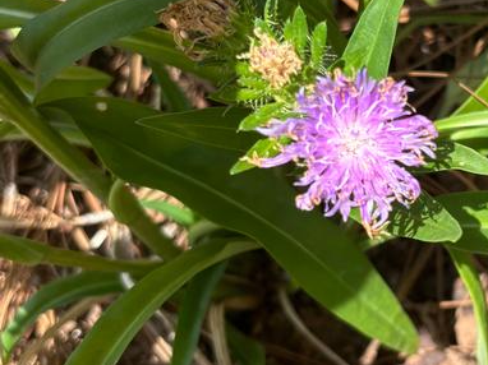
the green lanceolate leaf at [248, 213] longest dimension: 14 centimetres.
